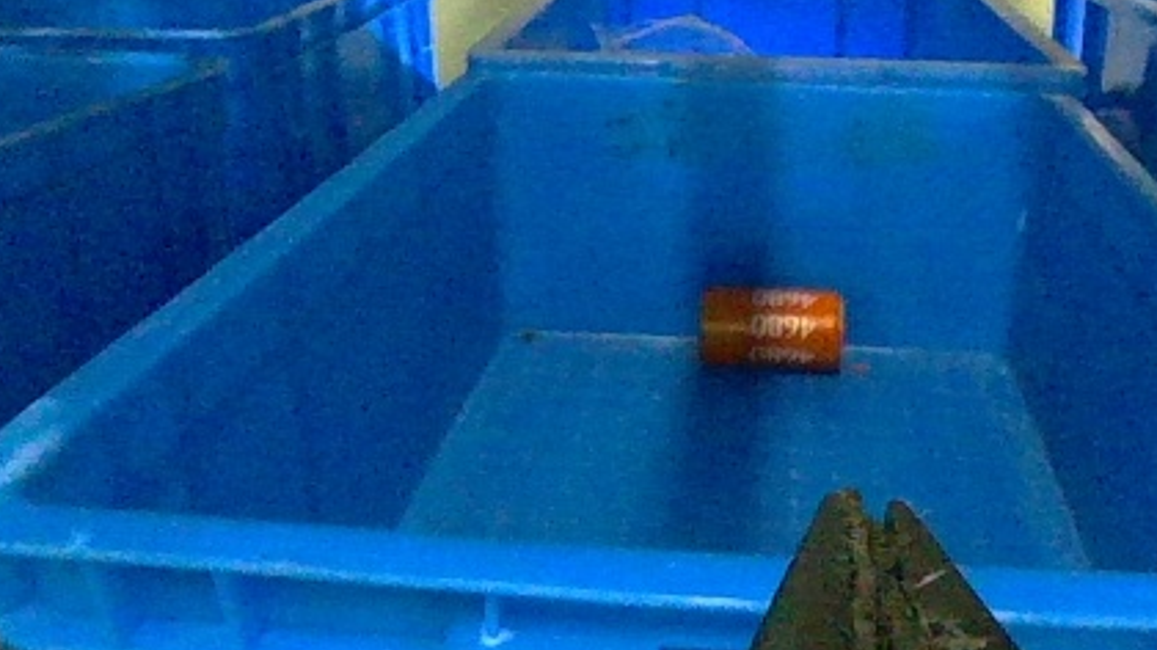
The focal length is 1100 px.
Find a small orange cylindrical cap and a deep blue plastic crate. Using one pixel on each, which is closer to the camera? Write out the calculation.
Small orange cylindrical cap: at (769, 329), depth ≈ 59.6 cm
Deep blue plastic crate: at (736, 604), depth ≈ 20.1 cm
Comparison: 20.1 < 59.6
Answer: deep blue plastic crate
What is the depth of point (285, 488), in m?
0.358
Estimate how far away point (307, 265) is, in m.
0.367
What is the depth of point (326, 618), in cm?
21.9
